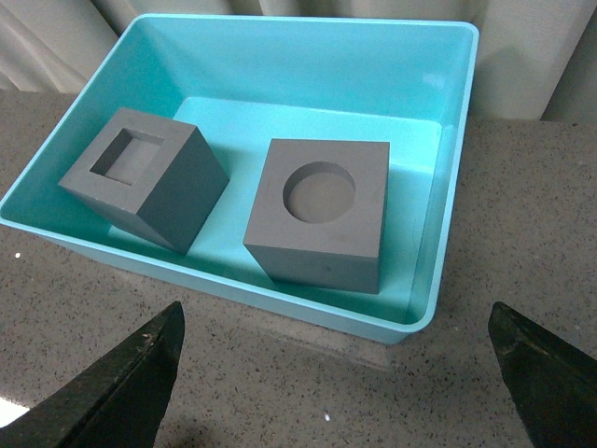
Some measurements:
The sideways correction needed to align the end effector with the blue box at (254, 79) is 0.057m left.
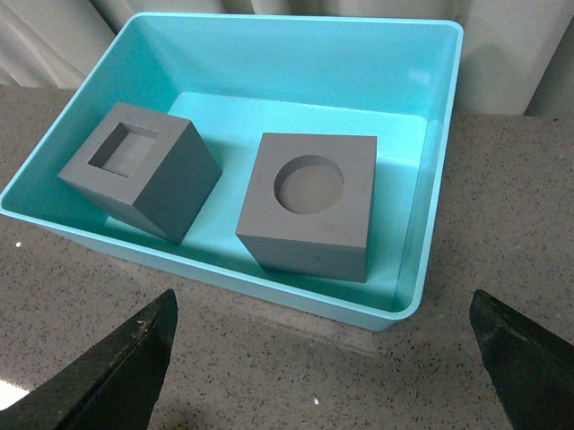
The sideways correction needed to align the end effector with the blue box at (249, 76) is 0.051m left.
